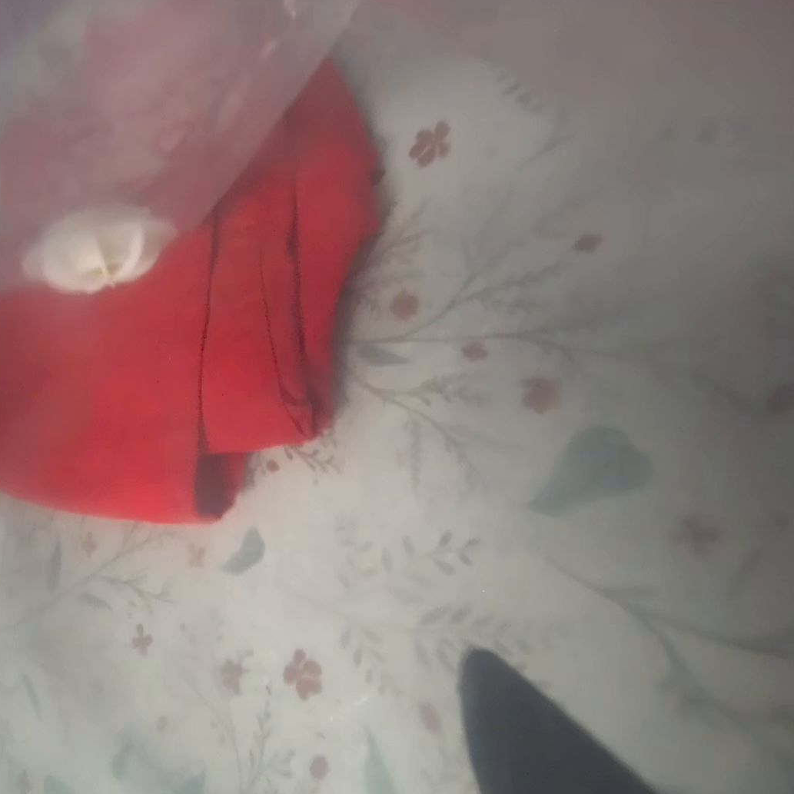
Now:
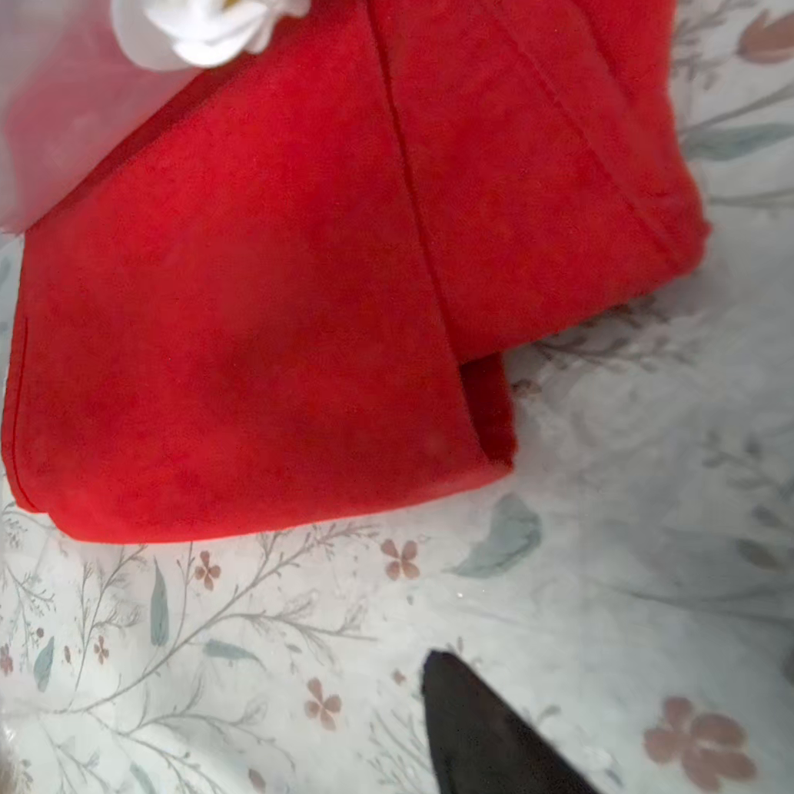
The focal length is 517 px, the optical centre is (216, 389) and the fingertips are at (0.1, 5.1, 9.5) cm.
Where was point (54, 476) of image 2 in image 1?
out of view
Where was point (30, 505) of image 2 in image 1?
out of view
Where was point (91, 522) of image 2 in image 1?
[9, 481]
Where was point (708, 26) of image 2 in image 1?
[383, 285]
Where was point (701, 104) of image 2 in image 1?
[372, 328]
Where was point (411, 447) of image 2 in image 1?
[169, 494]
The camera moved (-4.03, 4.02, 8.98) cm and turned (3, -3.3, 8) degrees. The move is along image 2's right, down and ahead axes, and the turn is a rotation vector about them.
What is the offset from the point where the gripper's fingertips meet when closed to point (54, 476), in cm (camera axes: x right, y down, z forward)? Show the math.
In image 1: out of view, so can't triangulate
Depth by eye: about 24.2 cm
Right of the camera: about -7.6 cm
Down from the camera: about 3.8 cm
Offset = (right, down, depth) - fingertips = (-7.6, 3.8, 24.2) - (0.1, 5.1, 9.5) = (-7.7, -1.3, 14.7) cm
If I closed now, would that point be between the fingertips? no
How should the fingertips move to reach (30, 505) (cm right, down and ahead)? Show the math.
In image 1: out of view, so can't triangulate
Depth by eye: about 26.2 cm
Right of the camera: about -9.4 cm
Down from the camera: about 5.5 cm
Offset = (right, down, depth) - fingertips = (-9.4, 5.5, 26.2) - (0.1, 5.1, 9.5) = (-9.5, 0.4, 16.7) cm
If I closed now, would that point be between the fingertips? no
